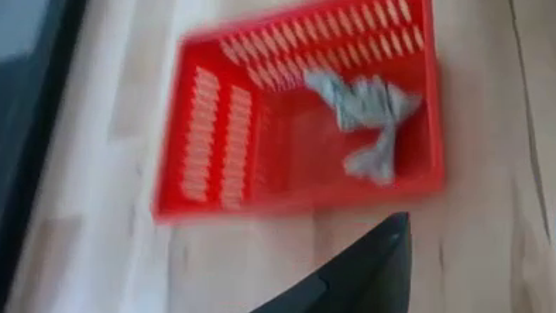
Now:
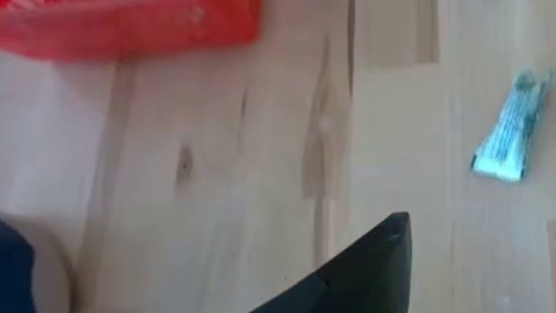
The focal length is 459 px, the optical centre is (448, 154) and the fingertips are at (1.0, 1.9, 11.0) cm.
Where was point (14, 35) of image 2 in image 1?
[224, 210]
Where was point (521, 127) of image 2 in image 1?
out of view
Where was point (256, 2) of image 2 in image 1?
[440, 147]
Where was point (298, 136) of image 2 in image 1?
[502, 283]
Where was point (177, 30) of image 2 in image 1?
[371, 185]
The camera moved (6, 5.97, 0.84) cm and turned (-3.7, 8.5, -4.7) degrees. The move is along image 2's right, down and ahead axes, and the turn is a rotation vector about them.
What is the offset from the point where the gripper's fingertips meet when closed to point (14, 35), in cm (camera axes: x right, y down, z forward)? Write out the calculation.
Match in image 1: (224, 210)
Lens distortion: small
With the camera's turn undone = (224, 210) rotated by (3.7, -8.5, 4.7) degrees = (131, 161)
Shift in y = 161 - 35 = 126 px
Pixels from centre = 161 - 154 = 7 px
Depth = (focal length · move down - pixels from centre · move ahead) / shift = (459 · 5.97 - 7 · 0.84) / 126 = (2740.23 - 5.88) / 126 = 2734.35 / 126 = 21.7 cm
Right of the camera ≈ -20.8 cm
Down from the camera ≈ -5.7 cm
Offset = (right, down, depth) - fingertips = (-20.8, -5.7, 21.7) - (1.0, 1.9, 11.0) = (-21.8, -7.6, 10.7) cm
If I closed now, would that point be between the fingertips? no
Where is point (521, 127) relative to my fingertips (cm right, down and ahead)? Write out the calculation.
Match in image 1: out of view, so can't triangulate
Depth by eye ≈ 19.8 cm
Right of the camera = (x - centre x) · depth / focal length = (521 - 448) · 19.8 / 459 = 3.1 cm
Down from the camera = (y - centre y) · depth / focal length = (127 - 154) · 19.8 / 459 = -1.2 cm
Offset = (right, down, depth) - fingertips = (3.1, -1.2, 19.8) - (1.0, 1.9, 11.0) = (2.1, -3.1, 8.8) cm
If I closed now, would that point be between the fingertips? no
